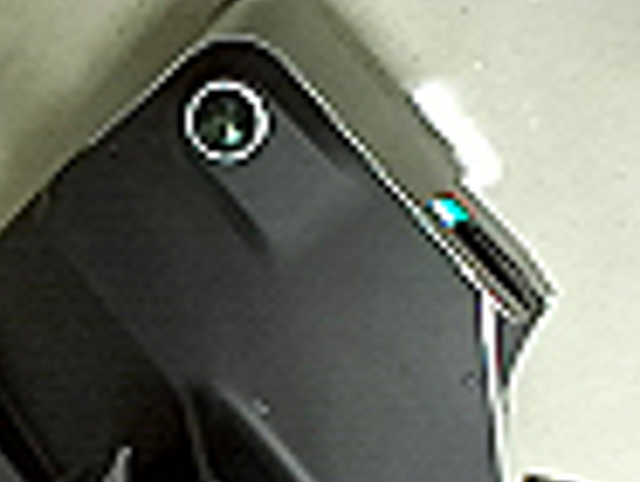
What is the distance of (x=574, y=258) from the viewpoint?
706mm

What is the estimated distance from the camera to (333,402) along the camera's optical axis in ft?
1.480

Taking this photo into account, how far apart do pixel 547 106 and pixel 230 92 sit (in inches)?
15.13

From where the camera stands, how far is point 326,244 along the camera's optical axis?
423 mm

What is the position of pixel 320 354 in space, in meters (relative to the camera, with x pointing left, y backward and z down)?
(0.001, -0.444, 0.080)

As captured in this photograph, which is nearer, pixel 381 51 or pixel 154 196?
pixel 154 196

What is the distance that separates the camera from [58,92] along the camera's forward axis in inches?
27.59

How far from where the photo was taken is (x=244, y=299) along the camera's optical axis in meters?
0.444

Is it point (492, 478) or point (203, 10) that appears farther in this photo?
point (203, 10)

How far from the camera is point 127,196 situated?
43.8 centimetres

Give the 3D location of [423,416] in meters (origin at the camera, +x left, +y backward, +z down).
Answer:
(-0.068, -0.442, 0.119)

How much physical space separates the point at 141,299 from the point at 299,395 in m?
0.137

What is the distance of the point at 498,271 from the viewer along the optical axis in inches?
17.64

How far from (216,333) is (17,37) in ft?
1.555

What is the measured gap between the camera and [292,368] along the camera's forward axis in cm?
45.0

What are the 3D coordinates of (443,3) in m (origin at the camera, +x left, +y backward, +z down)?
(-0.119, -0.628, -0.234)

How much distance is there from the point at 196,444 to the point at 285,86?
262mm

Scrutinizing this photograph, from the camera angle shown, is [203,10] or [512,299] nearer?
[512,299]

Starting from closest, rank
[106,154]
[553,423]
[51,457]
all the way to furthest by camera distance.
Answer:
1. [106,154]
2. [51,457]
3. [553,423]

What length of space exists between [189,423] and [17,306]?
0.676 ft

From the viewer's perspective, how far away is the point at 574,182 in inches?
26.71

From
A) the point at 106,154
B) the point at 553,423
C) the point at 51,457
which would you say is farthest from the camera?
the point at 553,423

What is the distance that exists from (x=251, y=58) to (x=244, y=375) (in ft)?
0.744
